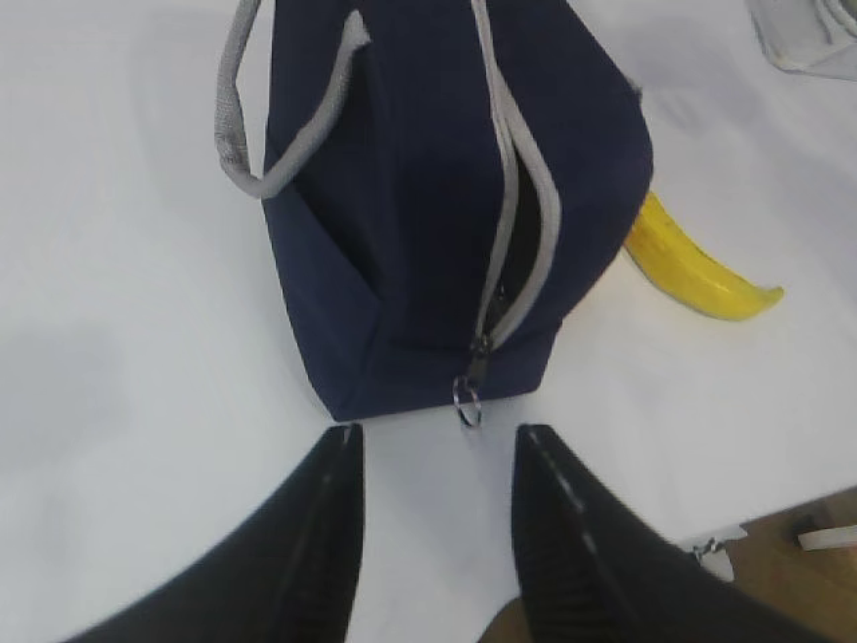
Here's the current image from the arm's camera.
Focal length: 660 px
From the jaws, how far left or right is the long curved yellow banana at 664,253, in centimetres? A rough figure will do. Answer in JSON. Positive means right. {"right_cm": 16}
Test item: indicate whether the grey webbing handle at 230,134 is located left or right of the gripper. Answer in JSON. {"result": "left"}
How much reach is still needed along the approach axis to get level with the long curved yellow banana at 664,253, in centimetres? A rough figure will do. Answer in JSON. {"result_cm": 34}
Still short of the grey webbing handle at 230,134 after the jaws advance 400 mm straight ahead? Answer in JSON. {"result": false}
